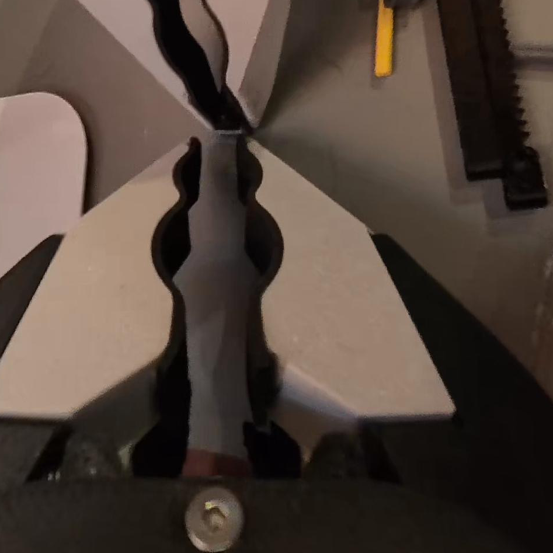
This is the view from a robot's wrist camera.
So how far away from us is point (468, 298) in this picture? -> 133 mm
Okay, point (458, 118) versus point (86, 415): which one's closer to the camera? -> point (86, 415)
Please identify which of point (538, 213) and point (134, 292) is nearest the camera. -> point (134, 292)
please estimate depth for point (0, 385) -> 66 mm
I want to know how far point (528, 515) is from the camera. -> 63 mm
